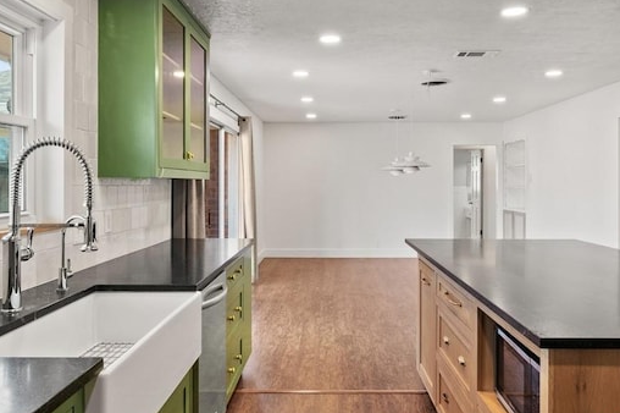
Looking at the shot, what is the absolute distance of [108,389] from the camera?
1115 mm

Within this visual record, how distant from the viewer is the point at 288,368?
11.6ft

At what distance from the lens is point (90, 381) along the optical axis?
1.10m

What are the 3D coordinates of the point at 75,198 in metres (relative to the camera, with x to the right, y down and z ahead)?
(-1.09, -0.04, 2.20)

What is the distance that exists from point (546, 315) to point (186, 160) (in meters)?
2.21

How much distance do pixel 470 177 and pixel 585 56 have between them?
621cm

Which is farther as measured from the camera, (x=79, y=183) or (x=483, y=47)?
(x=483, y=47)

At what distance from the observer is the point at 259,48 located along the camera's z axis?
12.7 ft

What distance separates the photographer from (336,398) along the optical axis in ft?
9.92

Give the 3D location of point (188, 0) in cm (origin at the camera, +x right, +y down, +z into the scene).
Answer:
(-74, -126, 286)

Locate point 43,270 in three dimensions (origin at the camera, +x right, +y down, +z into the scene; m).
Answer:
(-1.10, 0.26, 1.97)

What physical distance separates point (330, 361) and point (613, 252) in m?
2.11

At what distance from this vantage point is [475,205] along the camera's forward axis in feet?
31.9

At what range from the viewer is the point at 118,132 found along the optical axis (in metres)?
2.45

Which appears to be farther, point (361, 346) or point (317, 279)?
point (317, 279)

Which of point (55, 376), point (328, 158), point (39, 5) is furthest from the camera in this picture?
point (328, 158)

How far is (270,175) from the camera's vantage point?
29.3 ft

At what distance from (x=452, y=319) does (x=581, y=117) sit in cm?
494

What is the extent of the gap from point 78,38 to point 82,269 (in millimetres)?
1103

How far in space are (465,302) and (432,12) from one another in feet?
6.54

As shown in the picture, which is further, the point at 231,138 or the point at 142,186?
the point at 231,138

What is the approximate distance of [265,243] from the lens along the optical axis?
8.91 metres

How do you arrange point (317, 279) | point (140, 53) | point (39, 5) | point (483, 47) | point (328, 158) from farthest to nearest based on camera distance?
point (328, 158)
point (317, 279)
point (483, 47)
point (140, 53)
point (39, 5)
